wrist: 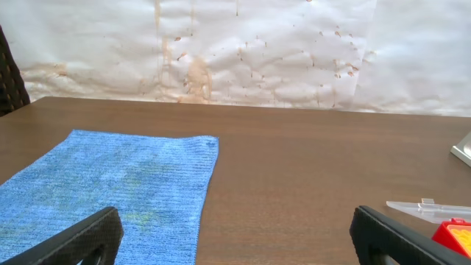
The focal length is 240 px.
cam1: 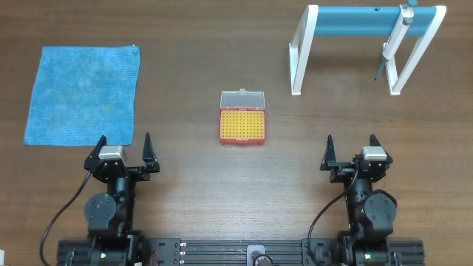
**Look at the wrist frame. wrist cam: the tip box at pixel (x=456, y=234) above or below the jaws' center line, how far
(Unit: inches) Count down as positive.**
4.4

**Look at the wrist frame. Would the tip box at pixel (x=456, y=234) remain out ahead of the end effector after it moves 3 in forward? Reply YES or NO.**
YES

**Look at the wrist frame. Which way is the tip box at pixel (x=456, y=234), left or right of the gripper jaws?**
right

